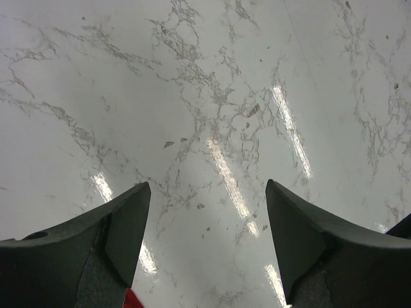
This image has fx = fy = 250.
> Please tell me the depth of the shiny desk seen at (212,115) as seen from the camera.
[A] 23.4 centimetres
[B] 33.1 centimetres
[B] 33.1 centimetres
> Report the depth difference of the surface at (218,222) with respect to the surface at (73,235).
[A] 16.7 centimetres
[B] 26.9 centimetres
[B] 26.9 centimetres
> Estimate the distance that separates the shiny desk seen at (212,115) and the surface at (350,106).
[A] 43.8 centimetres
[B] 23.7 centimetres
[B] 23.7 centimetres
